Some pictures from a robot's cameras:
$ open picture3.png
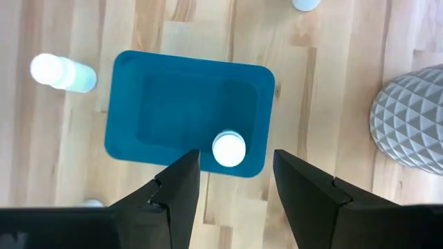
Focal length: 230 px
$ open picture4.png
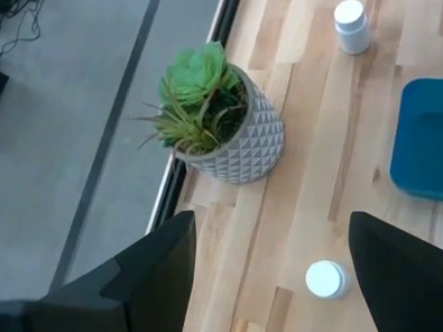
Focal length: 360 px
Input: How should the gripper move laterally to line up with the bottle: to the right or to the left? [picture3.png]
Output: left
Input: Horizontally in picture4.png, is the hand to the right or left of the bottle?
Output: left
